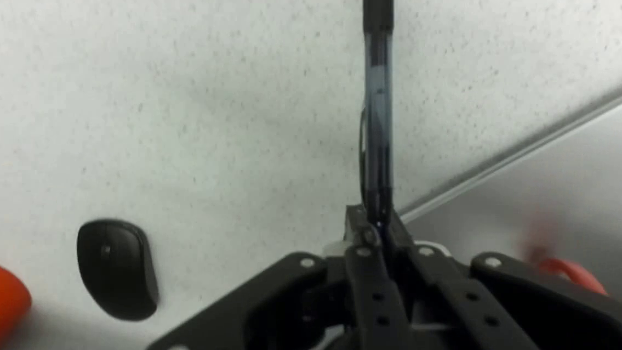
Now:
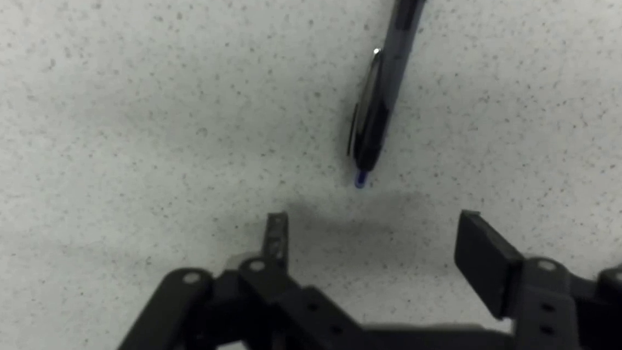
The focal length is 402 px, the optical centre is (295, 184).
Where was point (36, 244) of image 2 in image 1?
[60, 81]
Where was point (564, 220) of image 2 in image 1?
[436, 126]
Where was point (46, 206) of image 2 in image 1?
[73, 51]
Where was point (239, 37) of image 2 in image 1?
out of view
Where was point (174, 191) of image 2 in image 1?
[166, 54]
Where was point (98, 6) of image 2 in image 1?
out of view
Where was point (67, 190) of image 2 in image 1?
[89, 40]
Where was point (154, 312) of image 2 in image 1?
on the gripper
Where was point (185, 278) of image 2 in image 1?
on the gripper
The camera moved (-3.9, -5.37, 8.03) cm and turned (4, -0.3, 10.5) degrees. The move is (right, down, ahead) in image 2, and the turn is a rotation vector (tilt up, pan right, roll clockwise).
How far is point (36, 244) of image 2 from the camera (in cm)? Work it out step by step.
Same point in image 1: (60, 81)
Lens distortion: small
Corrected for the turn = (60, 81) rotated by (-4, 0.3, -10.5) degrees = (53, 154)
Shift in y = 154 - 244 = -90 px
Pixels from centre = 154 - 184 = -30 px
Depth = (focal length * move down - pixels from centre * move ahead) / shift = (402 * (-5.37) - (-30) * 8.03) / (-90) = (-2158.74 - (-240.9)) / (-90) = -1917.84 / (-90) = 21.3 cm
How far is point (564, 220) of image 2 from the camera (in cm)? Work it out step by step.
Same point in image 1: (436, 126)
Lens distortion: small
Corrected for the turn = (436, 126) rotated by (-4, 0.3, -10.5) degrees = (427, 130)
Shift in x = 427 - 564 = -137 px
Pixels from centre = 427 - 295 = 132 px
Depth = (focal length * move right - pixels from centre * move ahead) / shift = (402 * (-3.9) - 132 * 8.03) / (-137) = (-1567.8 - 1059.96) / (-137) = -2627.76 / (-137) = 19.2 cm
